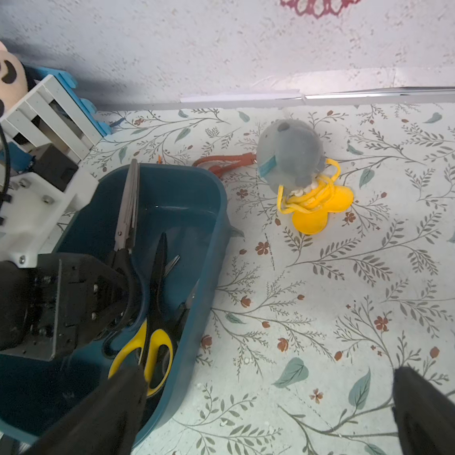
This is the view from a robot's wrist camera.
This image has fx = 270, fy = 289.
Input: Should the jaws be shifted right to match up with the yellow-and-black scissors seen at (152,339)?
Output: no
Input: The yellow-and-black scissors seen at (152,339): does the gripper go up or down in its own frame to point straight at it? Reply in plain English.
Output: In the gripper's frame, the vertical direction toward the yellow-and-black scissors seen at (152,339) is down.
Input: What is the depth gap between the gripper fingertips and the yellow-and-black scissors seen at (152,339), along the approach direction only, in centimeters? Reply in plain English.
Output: The along-axis distance from the fingertips to the yellow-and-black scissors seen at (152,339) works out to 12.9cm.
